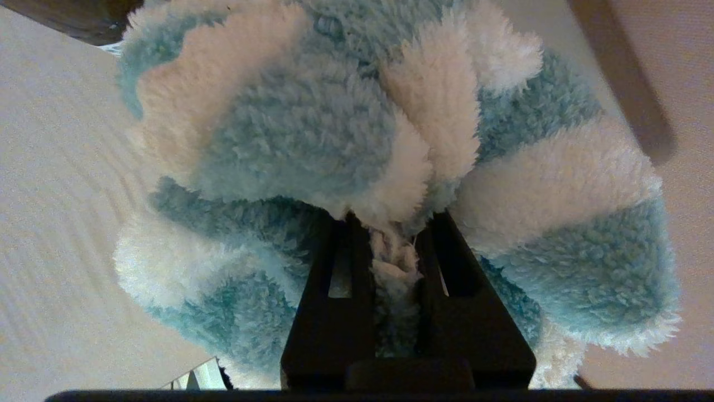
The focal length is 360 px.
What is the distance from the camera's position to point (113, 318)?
37.7 centimetres

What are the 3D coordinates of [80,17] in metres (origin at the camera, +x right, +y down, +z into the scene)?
(-0.170, -0.114, 0.216)

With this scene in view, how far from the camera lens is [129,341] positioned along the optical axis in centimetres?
38.0

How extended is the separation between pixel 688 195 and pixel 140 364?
49.7cm

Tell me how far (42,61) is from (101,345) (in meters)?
0.29

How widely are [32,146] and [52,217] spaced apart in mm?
74

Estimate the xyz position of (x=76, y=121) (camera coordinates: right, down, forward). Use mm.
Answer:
(-284, -83, 357)

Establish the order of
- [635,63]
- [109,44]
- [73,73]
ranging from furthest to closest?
1. [73,73]
2. [109,44]
3. [635,63]

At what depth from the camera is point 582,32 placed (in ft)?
0.64

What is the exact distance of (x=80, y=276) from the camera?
372 millimetres

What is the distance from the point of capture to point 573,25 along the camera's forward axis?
19.4 centimetres

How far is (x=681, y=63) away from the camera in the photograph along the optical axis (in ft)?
0.55

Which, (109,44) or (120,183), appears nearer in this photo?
(109,44)

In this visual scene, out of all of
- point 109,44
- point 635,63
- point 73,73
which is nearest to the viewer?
point 635,63

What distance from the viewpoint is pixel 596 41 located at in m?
0.19

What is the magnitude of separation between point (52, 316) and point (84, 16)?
323mm

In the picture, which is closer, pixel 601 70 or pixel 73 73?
pixel 601 70

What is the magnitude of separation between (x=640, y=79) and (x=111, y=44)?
1.094 ft

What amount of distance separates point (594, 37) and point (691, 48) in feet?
0.14

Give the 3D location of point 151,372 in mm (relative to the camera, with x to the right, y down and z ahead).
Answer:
(-223, 181, 383)

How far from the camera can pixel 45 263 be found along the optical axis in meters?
0.37

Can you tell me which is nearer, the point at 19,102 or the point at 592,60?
the point at 592,60

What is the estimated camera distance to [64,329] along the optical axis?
14.88 inches
